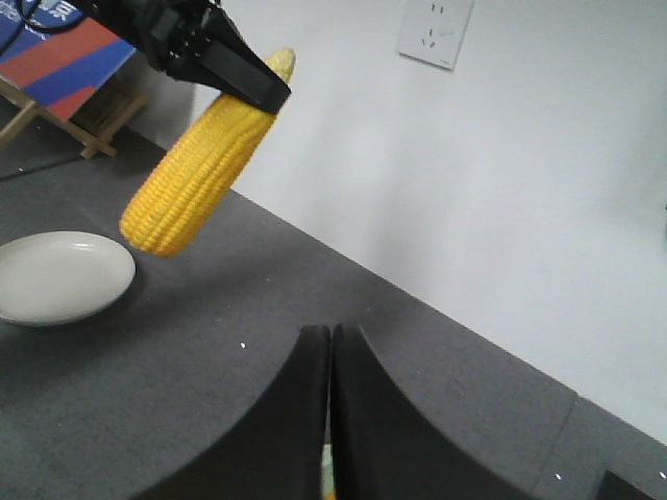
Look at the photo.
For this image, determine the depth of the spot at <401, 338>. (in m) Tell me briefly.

The depth of the spot at <401, 338> is 0.753 meters.

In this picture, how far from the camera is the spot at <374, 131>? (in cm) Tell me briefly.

From the viewpoint of this photo, the spot at <374, 131> is 78.3 centimeters away.

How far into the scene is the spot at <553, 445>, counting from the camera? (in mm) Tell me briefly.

The spot at <553, 445> sits 642 millimeters from the camera.

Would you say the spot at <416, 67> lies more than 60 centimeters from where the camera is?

Yep

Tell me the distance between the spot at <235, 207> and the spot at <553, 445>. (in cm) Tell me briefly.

The straight-line distance between the spot at <235, 207> and the spot at <553, 445> is 63.9 centimeters.

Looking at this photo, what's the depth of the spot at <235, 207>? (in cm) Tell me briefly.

In this image, the depth of the spot at <235, 207> is roughly 96.7 centimeters.

